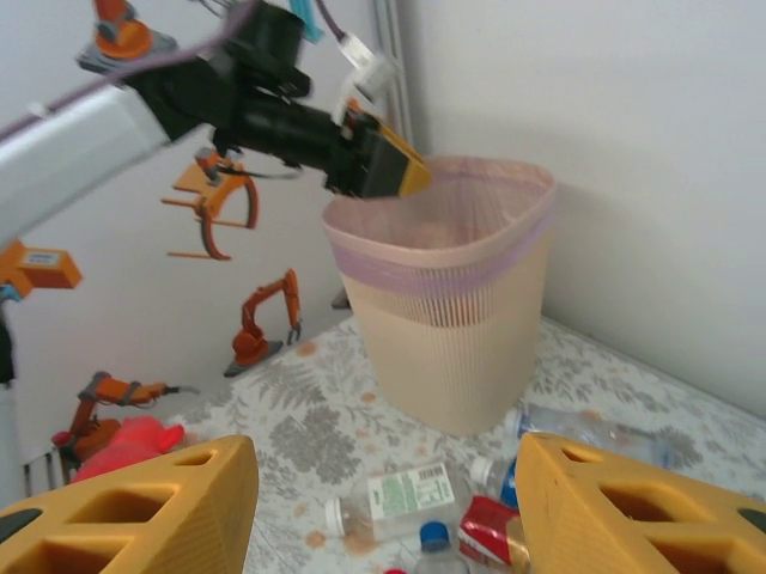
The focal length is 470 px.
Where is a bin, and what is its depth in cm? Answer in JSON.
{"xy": [449, 311], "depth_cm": 50.8}
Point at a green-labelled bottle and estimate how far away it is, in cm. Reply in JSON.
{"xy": [401, 496], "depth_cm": 52.6}
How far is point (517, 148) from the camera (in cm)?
76.7
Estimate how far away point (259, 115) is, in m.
0.422
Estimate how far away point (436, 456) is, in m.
0.613
